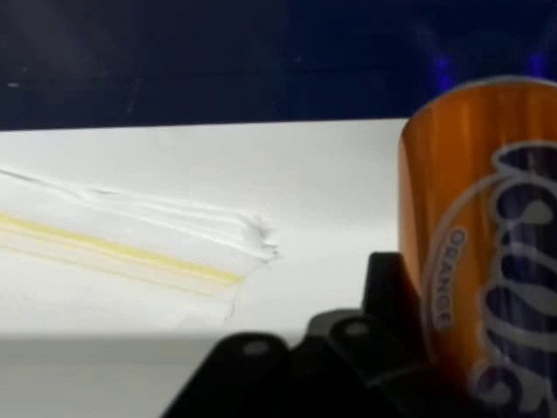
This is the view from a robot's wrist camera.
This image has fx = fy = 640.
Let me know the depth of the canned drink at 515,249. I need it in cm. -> 12.5 cm
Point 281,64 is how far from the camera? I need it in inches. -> 9.1 in
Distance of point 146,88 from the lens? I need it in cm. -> 23.9 cm
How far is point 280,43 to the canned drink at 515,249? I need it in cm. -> 13.9 cm
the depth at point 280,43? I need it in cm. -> 23.6 cm
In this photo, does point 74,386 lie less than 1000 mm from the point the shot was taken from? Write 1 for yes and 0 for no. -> 1
